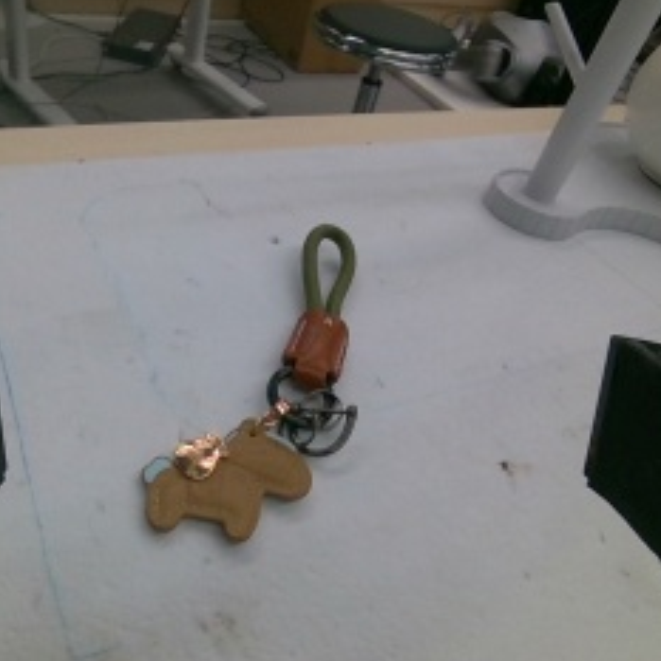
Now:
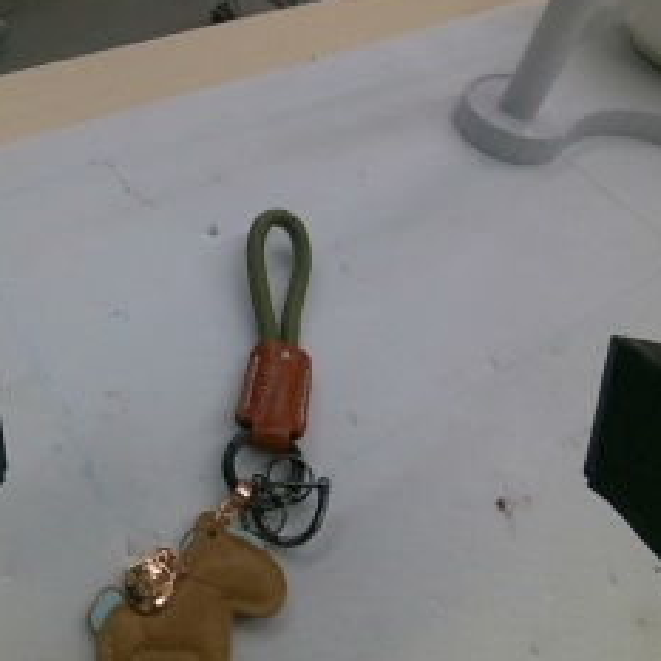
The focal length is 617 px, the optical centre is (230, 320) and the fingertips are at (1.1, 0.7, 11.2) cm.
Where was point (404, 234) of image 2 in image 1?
[435, 267]
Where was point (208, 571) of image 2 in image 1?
[247, 460]
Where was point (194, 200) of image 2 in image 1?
[262, 218]
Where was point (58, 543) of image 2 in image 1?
[122, 421]
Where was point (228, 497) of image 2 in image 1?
[268, 411]
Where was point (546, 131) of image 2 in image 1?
[561, 212]
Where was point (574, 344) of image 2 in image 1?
[576, 365]
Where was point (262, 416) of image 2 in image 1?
[305, 358]
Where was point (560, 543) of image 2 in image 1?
[556, 503]
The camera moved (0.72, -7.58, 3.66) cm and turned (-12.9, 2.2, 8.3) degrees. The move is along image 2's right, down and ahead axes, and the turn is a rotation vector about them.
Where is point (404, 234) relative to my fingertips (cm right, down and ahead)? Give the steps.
Match in image 1: (435, 267)
Lens distortion: small
Corrected for the turn = (435, 267) rotated by (12.9, -2.2, -8.3) degrees = (398, 95)
Disparity in y = 95 - 234 = -139 px
Pixels from centre = 95 - 320 = -225 px
Depth = (focal length * move down - pixels from centre * move ahead) / disparity = (617 * (-7.58) - (-225) * 3.66) / (-139) = (-4676.86 - (-823.5)) / (-139) = -3853.36 / (-139) = 27.7 cm
Right of the camera = (x - centre x) * depth / focal length = (404 - 230) * 27.7 / 617 = 7.8 cm
Down from the camera = (y - centre y) * depth / focal length = (234 - 320) * 27.7 / 617 = -3.9 cm
From the fingertips = (right, down, depth) - fingertips = (7.8, -3.9, 27.7) - (1.1, 0.7, 11.2) = (6.7, -4.6, 16.5) cm
Between the fingers? no
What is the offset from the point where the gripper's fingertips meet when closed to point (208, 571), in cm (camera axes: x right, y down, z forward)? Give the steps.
Match in image 1: (247, 460)
Lens distortion: small
Corrected for the turn = (247, 460) rotated by (12.9, -2.2, -8.3) degrees = (233, 317)
Disparity in y = 317 - 571 = -254 px
Pixels from centre = 317 - 320 = -3 px
Depth = (focal length * move down - pixels from centre * move ahead) / disparity = (617 * (-7.58) - (-3) * 3.66) / (-254) = (-4676.86 - (-10.98)) / (-254) = -4665.88 / (-254) = 18.4 cm
Right of the camera = (x - centre x) * depth / focal length = (208 - 230) * 18.4 / 617 = -0.7 cm
Down from the camera = (y - centre y) * depth / focal length = (571 - 320) * 18.4 / 617 = 7.5 cm
From the fingertips = (right, down, depth) - fingertips = (-0.7, 7.5, 18.4) - (1.1, 0.7, 11.2) = (-1.8, 6.8, 7.2) cm
Between the fingers? no
